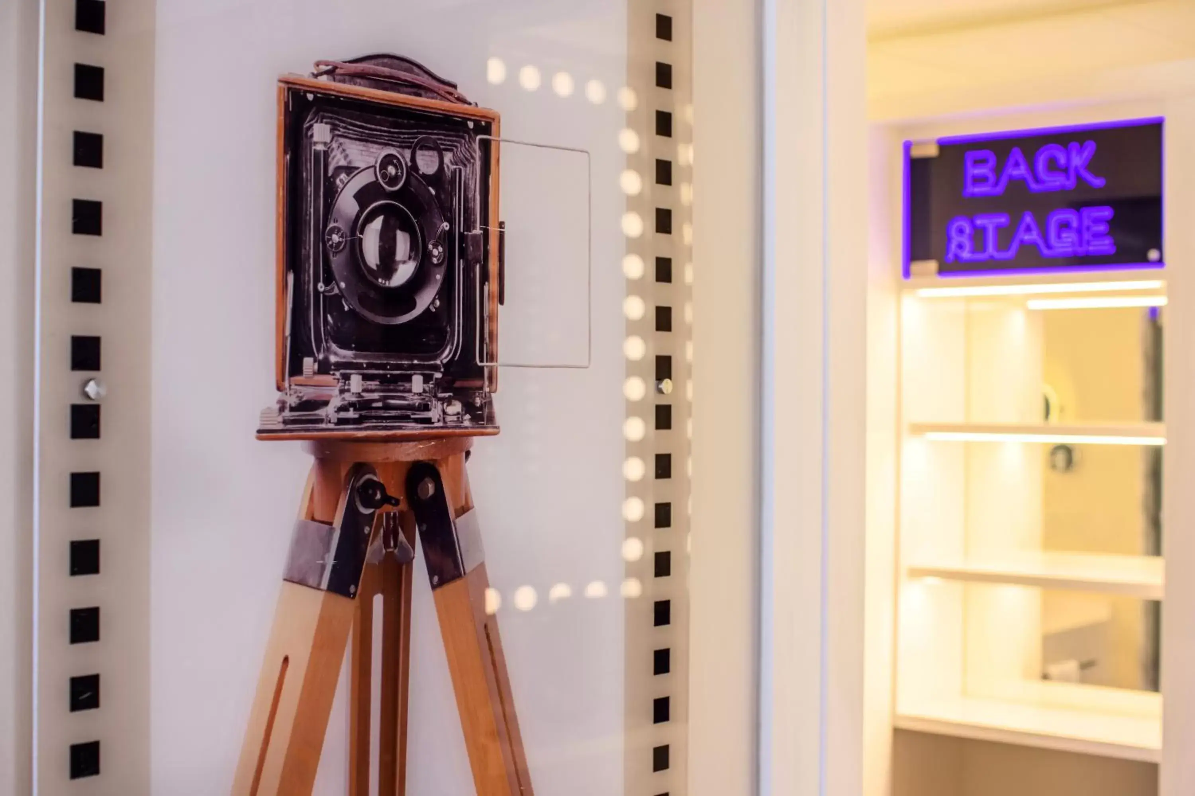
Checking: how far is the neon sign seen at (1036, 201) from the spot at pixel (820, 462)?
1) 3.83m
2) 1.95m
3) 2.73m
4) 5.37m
2)
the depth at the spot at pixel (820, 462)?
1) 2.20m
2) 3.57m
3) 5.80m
1)
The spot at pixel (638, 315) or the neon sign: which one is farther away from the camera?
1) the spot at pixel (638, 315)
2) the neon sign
2)
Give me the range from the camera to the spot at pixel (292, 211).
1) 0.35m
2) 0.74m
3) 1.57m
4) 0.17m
3)
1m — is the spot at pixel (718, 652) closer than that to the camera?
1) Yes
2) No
2)
